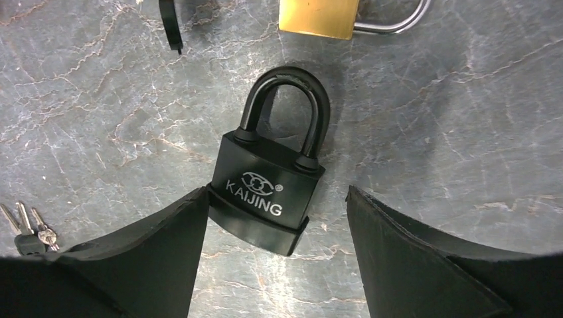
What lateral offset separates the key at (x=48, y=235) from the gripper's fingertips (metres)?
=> left by 0.202 m
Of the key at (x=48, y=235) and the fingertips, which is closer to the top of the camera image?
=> the fingertips
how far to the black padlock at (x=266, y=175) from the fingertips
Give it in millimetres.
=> 22 mm
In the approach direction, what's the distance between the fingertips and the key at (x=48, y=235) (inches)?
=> 1.0 in
